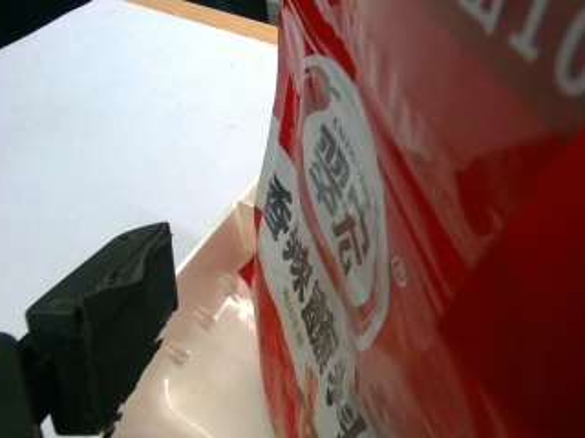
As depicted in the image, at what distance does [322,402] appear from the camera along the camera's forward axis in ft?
0.450

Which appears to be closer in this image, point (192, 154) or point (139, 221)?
point (139, 221)

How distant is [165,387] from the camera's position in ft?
0.761

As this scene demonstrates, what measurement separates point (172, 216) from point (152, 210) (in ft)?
0.062

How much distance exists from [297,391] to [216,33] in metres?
0.431

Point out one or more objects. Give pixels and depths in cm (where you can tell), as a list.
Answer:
- tray (200,365): 23.6 cm
- bag (474,227)

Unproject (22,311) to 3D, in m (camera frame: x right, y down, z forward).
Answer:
(-0.184, 0.063, 0.278)

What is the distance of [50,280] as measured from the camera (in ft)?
0.953

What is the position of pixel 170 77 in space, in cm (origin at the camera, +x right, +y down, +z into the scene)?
(-12.8, -15.0, 42.3)

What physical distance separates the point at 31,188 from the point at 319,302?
325 millimetres

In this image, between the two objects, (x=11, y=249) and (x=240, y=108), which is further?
(x=240, y=108)

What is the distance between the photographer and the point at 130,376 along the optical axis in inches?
3.00

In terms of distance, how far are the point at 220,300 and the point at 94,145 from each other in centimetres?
21.8

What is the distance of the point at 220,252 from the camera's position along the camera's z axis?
24.3cm

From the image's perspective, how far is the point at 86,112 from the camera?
404 mm

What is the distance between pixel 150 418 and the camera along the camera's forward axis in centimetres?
22.5

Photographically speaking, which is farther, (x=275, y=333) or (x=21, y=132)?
(x=21, y=132)

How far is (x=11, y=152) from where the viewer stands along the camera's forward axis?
1.249 feet
